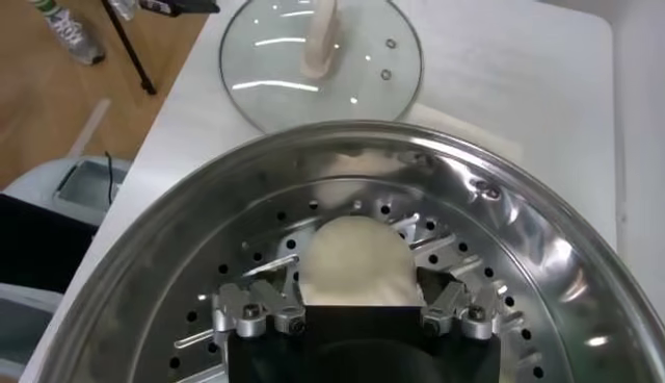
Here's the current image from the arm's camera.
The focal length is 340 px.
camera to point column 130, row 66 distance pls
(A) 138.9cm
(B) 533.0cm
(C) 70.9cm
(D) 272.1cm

A

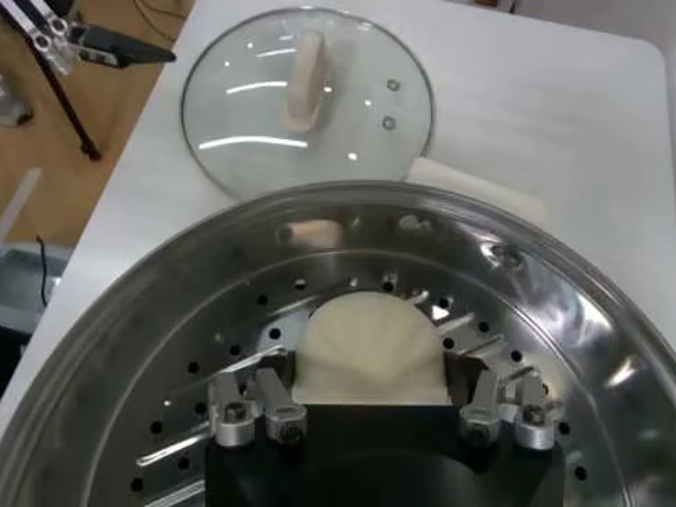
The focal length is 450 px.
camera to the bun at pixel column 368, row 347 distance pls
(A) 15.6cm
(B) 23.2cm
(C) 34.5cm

B

